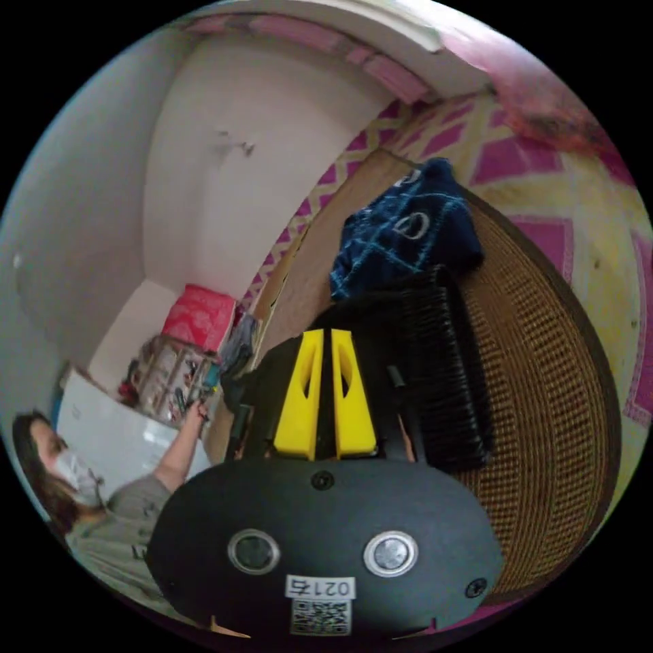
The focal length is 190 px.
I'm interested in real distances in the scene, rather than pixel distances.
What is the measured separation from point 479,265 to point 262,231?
228.2 cm

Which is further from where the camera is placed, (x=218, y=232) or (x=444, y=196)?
(x=218, y=232)

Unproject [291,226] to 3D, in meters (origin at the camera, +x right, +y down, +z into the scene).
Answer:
(-0.389, -1.137, 1.894)

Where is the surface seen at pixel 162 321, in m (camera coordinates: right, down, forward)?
(-2.934, -0.178, 2.688)

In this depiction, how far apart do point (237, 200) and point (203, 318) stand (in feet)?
6.275

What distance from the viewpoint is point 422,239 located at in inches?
8.77

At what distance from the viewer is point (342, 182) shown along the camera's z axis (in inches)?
56.84

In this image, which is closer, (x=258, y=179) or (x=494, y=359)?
(x=494, y=359)

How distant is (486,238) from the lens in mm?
176

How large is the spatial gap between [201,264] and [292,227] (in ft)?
5.269

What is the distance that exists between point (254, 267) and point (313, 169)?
1493 mm

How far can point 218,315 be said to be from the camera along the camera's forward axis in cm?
284.9

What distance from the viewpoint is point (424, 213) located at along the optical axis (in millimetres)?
221

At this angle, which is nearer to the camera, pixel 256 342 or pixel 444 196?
pixel 444 196

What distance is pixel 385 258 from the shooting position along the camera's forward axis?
280mm

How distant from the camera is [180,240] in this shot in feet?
6.726

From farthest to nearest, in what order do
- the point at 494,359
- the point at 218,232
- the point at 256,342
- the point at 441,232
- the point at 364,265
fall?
1. the point at 218,232
2. the point at 256,342
3. the point at 364,265
4. the point at 441,232
5. the point at 494,359

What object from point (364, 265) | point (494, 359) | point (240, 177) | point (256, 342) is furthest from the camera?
point (240, 177)

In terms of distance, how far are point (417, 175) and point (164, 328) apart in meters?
3.461

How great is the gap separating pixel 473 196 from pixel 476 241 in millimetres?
135

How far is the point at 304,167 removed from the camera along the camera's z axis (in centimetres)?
135.5

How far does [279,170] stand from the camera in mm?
1379

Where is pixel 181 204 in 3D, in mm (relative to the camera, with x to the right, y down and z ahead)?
(-1724, -1502, 1596)
